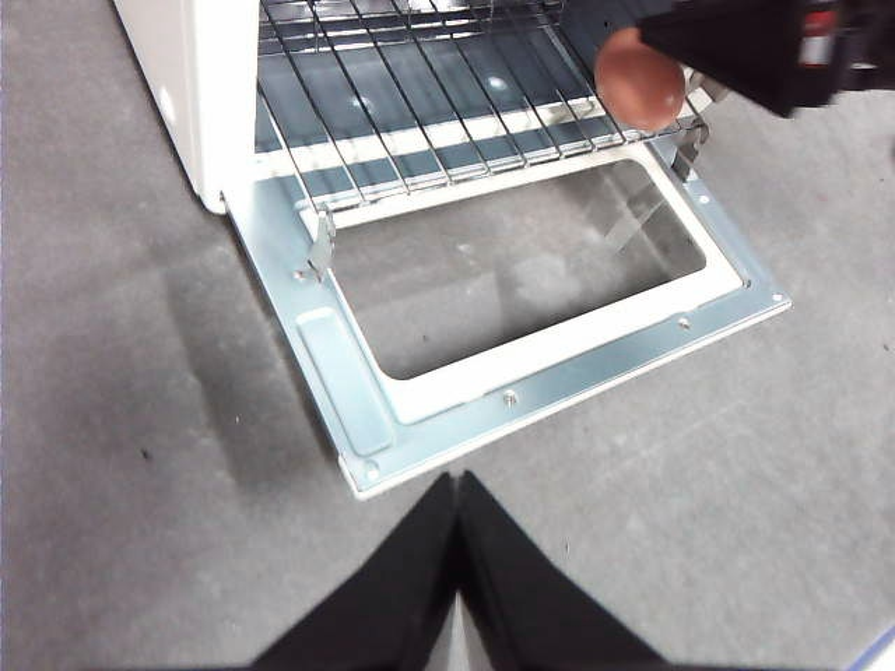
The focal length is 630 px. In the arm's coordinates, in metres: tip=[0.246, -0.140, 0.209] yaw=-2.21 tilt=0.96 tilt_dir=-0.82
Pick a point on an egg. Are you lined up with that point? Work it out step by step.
Egg: pixel (641, 77)
Going straight down, the gripper lands at: (350, 637)
Offset right in the image ≈ 0.105 m
Offset up in the image ≈ 0.238 m
Image right, in the arm's axes = (cos(yaw), sin(yaw)) = (cos(-2.21), sin(-2.21)) = (-0.597, -0.803)
Image up, in the arm's axes = (-sin(yaw), cos(yaw)) = (0.803, -0.597)
Move = offset right × image right + offset up × image up = 0.105 × (-0.597, -0.803) + 0.238 × (0.803, -0.597) = (0.128, -0.226) m
New position = tip + move = (0.246, -0.140) + (0.128, -0.226) = (0.374, -0.366) m
Distance to move = √(0.128² + (-0.226)²) = 0.260 m
Lined up (within 0.02 m)? 0.260 ≥ 0.02, so no
